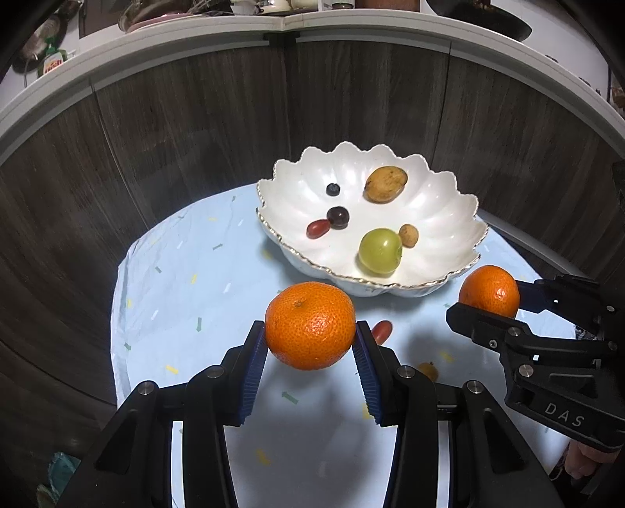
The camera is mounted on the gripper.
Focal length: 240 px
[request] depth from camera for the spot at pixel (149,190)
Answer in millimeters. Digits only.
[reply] 347
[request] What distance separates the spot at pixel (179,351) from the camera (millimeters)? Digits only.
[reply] 207
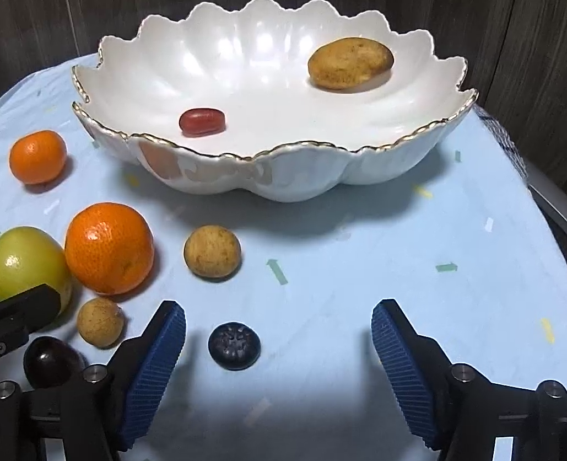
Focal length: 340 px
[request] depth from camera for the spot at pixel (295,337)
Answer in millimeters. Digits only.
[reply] 146
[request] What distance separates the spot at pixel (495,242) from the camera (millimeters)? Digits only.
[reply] 177
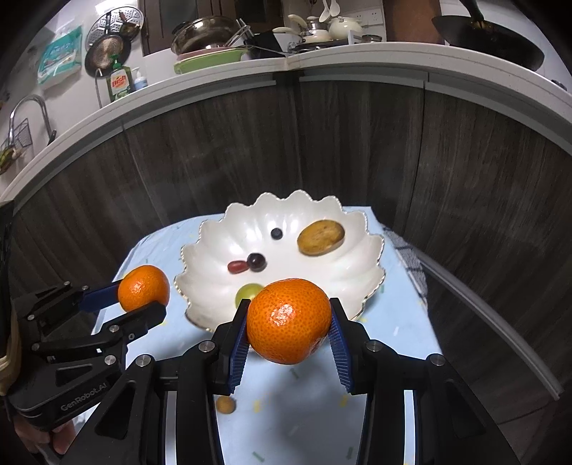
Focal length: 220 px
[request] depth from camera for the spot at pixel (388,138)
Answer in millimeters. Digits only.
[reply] 346
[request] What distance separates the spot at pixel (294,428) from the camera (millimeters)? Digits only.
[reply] 175
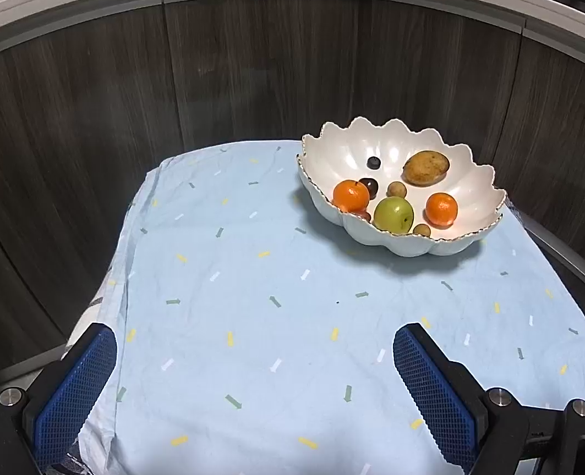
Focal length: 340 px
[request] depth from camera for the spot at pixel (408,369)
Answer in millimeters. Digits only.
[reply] 102
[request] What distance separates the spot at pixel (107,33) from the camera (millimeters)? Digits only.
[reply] 385
